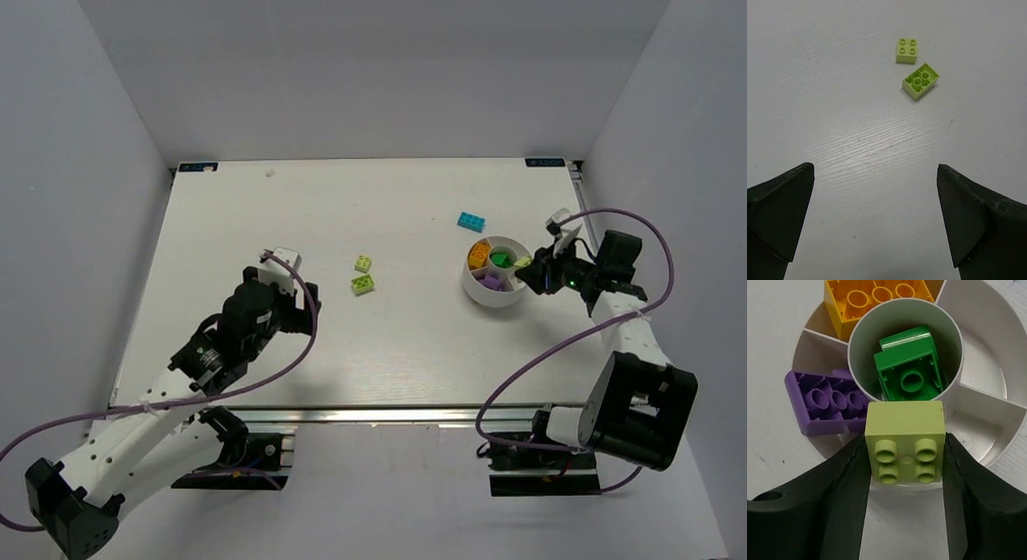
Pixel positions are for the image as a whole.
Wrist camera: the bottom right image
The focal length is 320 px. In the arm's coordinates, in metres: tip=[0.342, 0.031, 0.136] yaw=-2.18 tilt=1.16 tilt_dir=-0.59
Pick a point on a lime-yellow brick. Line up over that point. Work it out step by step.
Lime-yellow brick: pixel (905, 441)
Spot straight below the gripper: (907, 440)
Error right in the picture ≈ 0.000 m
Error up in the picture ≈ -0.002 m
Picture right, in the arm's axes = (cos(yaw), sin(yaw)) = (cos(-2.18), sin(-2.18)) = (-0.572, -0.820)
Picture up, in the arm's axes = (-sin(yaw), cos(yaw)) = (0.820, -0.572)
Move = error right * picture right + error up * picture up = 0.000 * (-0.572, -0.820) + (-0.002) * (0.820, -0.572) = (-0.002, 0.001) m
Target = tip + move = (0.342, 0.031) + (-0.002, 0.001) = (0.340, 0.032) m
Distance to move = sqrt((-0.002)^2 + 0.001^2) = 0.002 m
Already lined up (within 0.02 m)? 0.002 < 0.02, so yes
